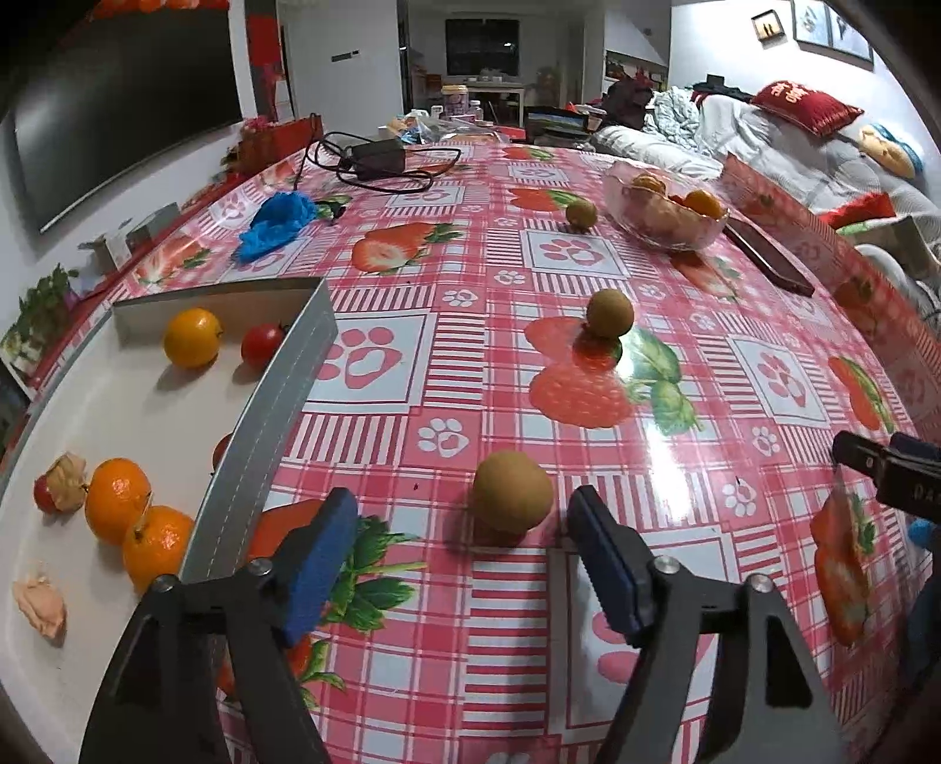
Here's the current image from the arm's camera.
In reality, the brown round fruit near (512, 491) is 2.6 cm wide.
From where the picture was taken, the cherry tomato near (262, 345) is about 15.6 cm away.
As for the brown round fruit near (512, 491) and the blue cloth near (277, 218), the farther away is the blue cloth.
Measured in 3D, the distance from the cherry tomato near (262, 345) to the blue cloth near (277, 218) is 21.6 cm.
